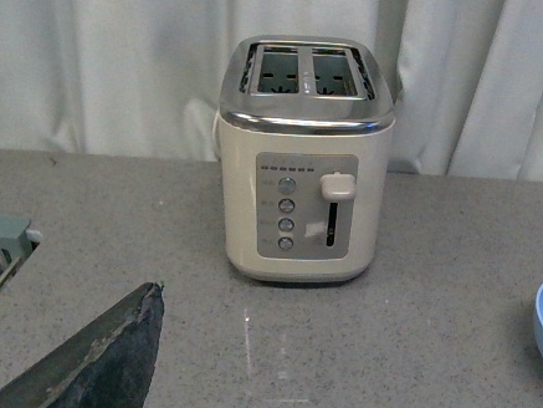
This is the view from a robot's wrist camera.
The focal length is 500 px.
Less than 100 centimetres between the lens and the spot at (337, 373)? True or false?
true
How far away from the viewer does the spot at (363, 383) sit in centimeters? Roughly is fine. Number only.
40
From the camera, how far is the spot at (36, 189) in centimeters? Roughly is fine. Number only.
66
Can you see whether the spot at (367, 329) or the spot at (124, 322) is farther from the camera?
spot at (367, 329)
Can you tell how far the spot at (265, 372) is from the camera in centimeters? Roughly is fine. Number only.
41
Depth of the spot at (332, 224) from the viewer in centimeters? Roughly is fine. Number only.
44
